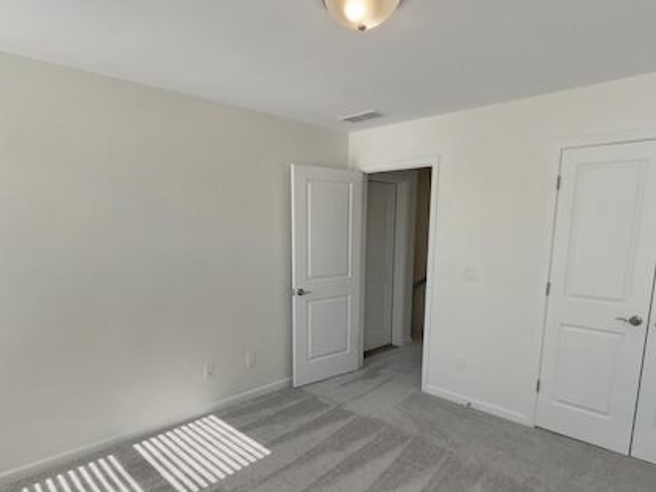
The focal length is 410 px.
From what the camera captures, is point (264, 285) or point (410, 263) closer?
point (264, 285)

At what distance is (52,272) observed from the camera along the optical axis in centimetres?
239

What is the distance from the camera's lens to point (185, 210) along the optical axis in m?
2.96

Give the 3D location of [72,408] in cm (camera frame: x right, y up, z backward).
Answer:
(-160, -102, -244)

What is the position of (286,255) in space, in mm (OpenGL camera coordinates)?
(-367, -108, -3631)

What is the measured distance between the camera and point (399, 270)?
5.19 meters

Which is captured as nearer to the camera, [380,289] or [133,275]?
[133,275]

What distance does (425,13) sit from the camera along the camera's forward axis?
1.85 meters

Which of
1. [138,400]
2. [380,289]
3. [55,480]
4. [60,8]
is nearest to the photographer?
[60,8]

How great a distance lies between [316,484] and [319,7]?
238cm

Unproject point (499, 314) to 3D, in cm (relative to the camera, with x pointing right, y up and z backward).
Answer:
(133, -55, -310)

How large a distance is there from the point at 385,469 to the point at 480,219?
6.49 feet

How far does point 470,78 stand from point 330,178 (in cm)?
151

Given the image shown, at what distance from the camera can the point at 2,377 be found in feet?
7.24

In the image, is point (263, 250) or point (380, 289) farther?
point (380, 289)

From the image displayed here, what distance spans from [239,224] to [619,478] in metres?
3.08

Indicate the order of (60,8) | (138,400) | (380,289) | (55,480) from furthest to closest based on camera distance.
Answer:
(380,289) > (138,400) > (55,480) > (60,8)

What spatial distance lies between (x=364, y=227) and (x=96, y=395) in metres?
2.86

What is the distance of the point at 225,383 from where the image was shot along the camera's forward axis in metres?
3.21

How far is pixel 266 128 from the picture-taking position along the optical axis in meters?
3.45

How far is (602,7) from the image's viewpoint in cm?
178

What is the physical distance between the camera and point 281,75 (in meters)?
2.59

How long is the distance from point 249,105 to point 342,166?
1195 millimetres
